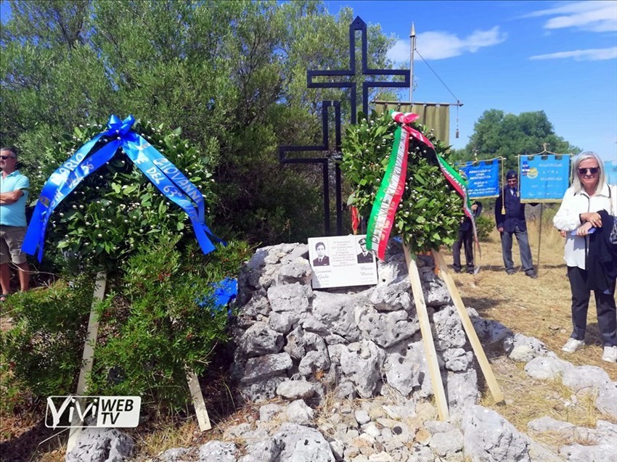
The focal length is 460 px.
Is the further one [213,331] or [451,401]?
[451,401]

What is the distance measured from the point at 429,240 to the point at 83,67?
194 inches

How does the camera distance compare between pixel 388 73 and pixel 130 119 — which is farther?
pixel 388 73

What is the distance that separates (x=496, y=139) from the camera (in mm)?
39625

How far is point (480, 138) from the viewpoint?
135 ft

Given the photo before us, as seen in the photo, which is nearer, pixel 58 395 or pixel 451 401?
pixel 58 395

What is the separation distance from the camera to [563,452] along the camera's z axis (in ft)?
10.1

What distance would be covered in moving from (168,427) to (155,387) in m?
0.36

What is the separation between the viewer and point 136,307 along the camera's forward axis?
2.94 meters

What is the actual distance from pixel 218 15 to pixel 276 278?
4023 mm

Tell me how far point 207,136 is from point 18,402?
349cm

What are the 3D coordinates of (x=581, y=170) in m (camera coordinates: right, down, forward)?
(2.78, -0.62, 4.64)

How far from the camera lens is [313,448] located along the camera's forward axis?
277 centimetres

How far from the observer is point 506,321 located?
5.82m

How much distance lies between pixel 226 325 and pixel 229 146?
117 inches

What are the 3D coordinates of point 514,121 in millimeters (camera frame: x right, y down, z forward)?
(18047, -9613, 40031)

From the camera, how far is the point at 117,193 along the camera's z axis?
3342 mm

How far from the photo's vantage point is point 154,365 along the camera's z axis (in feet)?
9.70

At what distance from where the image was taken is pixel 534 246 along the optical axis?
41.0 ft

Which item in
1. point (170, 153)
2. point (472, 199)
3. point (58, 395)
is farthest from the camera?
point (472, 199)

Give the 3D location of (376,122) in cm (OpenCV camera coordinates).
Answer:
(58, -93, 393)

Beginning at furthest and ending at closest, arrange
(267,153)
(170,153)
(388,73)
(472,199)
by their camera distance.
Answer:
1. (472,199)
2. (267,153)
3. (388,73)
4. (170,153)

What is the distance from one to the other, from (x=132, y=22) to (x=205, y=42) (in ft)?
3.11
